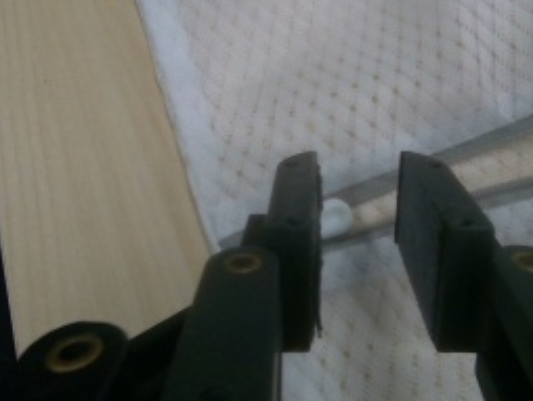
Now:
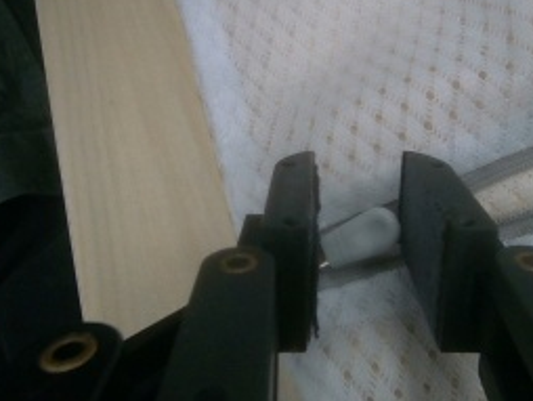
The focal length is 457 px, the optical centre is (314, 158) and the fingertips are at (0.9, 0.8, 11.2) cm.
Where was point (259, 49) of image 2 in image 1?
[219, 50]
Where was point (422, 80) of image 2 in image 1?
[368, 87]
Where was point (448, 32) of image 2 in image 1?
[388, 47]
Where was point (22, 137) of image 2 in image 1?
out of view
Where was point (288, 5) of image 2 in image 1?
[247, 12]
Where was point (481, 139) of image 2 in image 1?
[417, 138]
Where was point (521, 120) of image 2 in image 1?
[448, 123]
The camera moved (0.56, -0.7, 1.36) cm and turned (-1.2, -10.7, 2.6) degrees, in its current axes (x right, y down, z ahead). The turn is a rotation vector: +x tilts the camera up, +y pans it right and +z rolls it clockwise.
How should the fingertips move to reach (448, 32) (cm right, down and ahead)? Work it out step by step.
In image 1: (388, 47)
Lens distortion: too large to triangulate
Depth ≈ 13.5 cm
Right of the camera = (x - centre x) × depth / focal length = (448 - 314) × 13.5 / 457 = 4.0 cm
Down from the camera = (y - centre y) × depth / focal length = (32 - 158) × 13.5 / 457 = -3.7 cm
From the fingertips = (right, down, depth) - fingertips = (4.0, -3.7, 13.5) - (0.9, 0.8, 11.2) = (3.1, -4.5, 2.3) cm
Between the fingers? no
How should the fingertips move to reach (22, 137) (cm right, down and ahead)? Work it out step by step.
In image 1: out of view, so can't triangulate
Depth ≈ 21.2 cm
Right of the camera ≈ -13.7 cm
Down from the camera ≈ -1.0 cm
From the fingertips = (right, down, depth) - fingertips = (-13.7, -1.0, 21.2) - (0.9, 0.8, 11.2) = (-14.6, -1.8, 10.0) cm
Between the fingers? no
